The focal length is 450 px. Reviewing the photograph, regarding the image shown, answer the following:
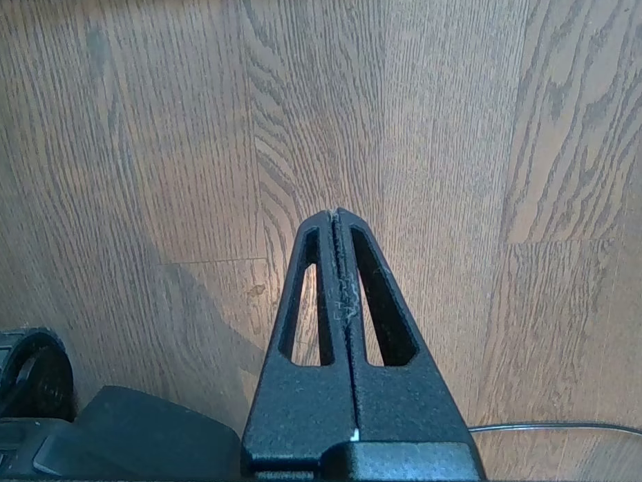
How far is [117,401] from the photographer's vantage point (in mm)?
488

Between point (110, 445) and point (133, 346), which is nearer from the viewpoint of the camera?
point (110, 445)

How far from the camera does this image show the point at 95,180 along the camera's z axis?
0.443 m

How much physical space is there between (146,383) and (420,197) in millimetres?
402

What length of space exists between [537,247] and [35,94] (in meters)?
0.530

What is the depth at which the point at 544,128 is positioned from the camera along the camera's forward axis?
438 millimetres

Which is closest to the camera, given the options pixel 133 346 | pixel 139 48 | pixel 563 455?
pixel 139 48

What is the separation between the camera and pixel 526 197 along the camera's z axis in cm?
46.3

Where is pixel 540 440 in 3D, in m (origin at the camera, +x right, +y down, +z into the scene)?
(0.287, 0.262, 0.595)

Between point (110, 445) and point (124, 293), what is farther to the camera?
point (124, 293)

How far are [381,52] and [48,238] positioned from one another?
15.52 inches

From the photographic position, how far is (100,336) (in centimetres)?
51.7

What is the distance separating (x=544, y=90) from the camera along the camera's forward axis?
42.4cm

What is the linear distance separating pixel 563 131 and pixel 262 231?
12.31 inches

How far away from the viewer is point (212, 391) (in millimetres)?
553

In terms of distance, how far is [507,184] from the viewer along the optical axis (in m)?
0.458

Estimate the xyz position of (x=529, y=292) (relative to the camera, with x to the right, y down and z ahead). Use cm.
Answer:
(23.1, 5.8, 50.6)

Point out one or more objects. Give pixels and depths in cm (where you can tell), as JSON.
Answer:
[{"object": "thin dark cable", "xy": [599, 425]}, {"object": "black ribbed-tread wheel", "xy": [8, 373], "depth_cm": 41.8}]
